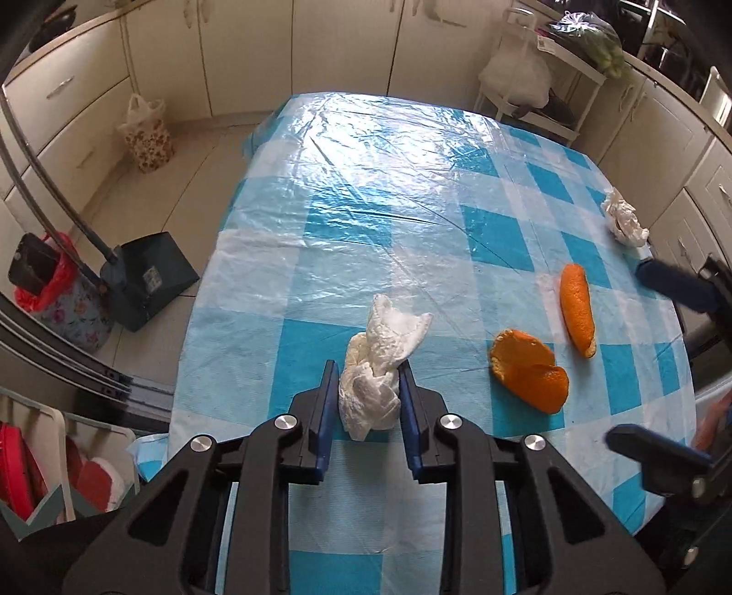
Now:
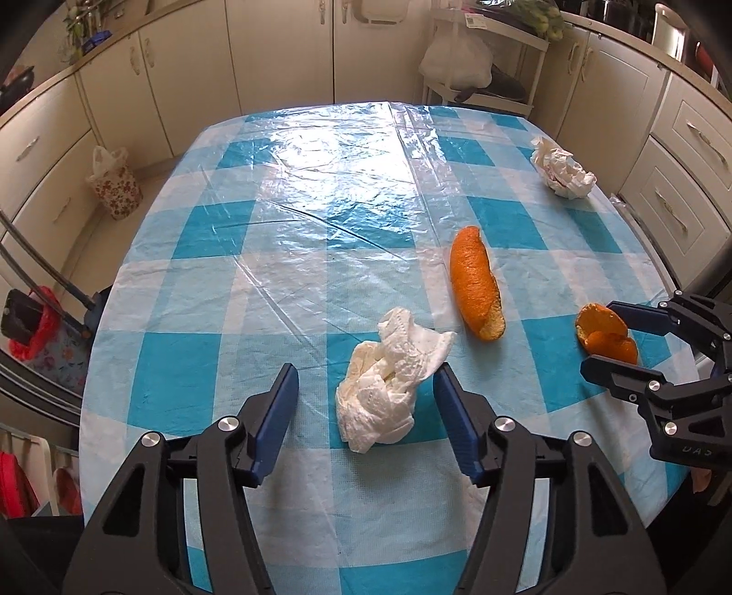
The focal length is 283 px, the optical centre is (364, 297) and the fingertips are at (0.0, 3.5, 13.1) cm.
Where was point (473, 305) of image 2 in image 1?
[584, 330]
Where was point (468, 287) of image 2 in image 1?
[581, 316]
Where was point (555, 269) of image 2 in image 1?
[617, 306]
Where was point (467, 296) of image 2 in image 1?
[580, 323]
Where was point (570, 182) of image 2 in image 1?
[631, 234]
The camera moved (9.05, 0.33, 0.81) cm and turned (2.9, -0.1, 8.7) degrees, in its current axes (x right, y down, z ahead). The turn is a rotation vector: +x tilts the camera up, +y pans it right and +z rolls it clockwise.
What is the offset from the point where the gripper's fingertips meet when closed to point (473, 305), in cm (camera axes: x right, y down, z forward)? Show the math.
In image 1: (584, 330)
Lens distortion: too large to triangulate
Estimated depth ≈ 13.3 cm
Right of the camera ≈ 5.4 cm
Down from the camera ≈ 0.4 cm
From the fingertips = (right, down, depth) − fingertips = (5.4, 0.4, 13.3) − (0.0, 3.5, 13.1) = (5.4, -3.1, 0.2) cm
Between the fingers? no
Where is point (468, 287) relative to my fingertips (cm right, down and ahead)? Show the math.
In image 1: (581, 316)
Lens distortion: too large to triangulate
Estimated depth ≈ 13.9 cm
Right of the camera ≈ 5.4 cm
Down from the camera ≈ -0.5 cm
From the fingertips = (right, down, depth) − fingertips = (5.4, -0.5, 13.9) − (0.0, 3.5, 13.1) = (5.4, -4.0, 0.8) cm
Between the fingers? no
